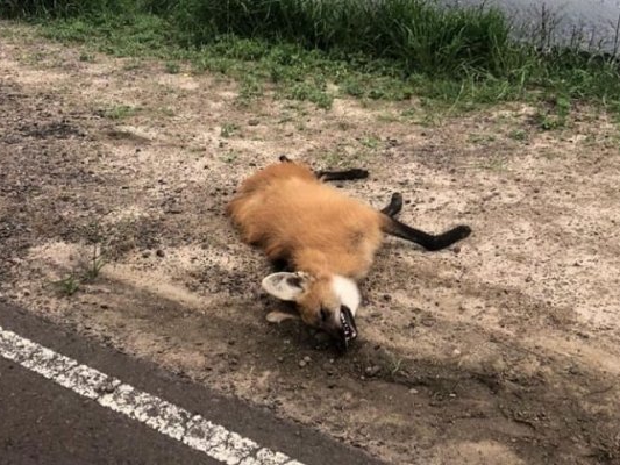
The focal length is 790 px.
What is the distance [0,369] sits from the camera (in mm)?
3463

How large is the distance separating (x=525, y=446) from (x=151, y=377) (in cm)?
159

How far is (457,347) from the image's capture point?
145 inches

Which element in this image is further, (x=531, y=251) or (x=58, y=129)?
(x=58, y=129)

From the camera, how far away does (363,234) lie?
4411mm

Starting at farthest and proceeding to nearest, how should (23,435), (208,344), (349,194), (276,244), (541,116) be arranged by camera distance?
(541,116) > (349,194) > (276,244) > (208,344) > (23,435)

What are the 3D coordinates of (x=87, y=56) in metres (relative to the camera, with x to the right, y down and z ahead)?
(-2.19, -1.74, 7.73)

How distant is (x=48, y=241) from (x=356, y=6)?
4.53 meters

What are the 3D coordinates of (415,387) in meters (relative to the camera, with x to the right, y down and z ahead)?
(0.46, 0.68, 3.44)

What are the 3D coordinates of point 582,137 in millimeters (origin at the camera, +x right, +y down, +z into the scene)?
(2024, -705, 5880)

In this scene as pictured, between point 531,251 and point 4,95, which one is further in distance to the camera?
point 4,95

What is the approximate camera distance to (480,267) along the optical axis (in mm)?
4324

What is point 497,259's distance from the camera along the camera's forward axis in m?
4.39

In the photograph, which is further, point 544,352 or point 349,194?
point 349,194

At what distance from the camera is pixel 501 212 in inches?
193

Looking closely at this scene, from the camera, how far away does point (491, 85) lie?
6.89m

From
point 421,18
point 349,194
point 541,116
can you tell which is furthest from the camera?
point 421,18

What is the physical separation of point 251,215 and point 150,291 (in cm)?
82

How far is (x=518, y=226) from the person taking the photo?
15.5 ft

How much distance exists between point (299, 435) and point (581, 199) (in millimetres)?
2778

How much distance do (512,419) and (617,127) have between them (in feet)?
11.6

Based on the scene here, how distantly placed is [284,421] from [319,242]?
1.30 metres

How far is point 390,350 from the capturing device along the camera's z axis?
3.67m
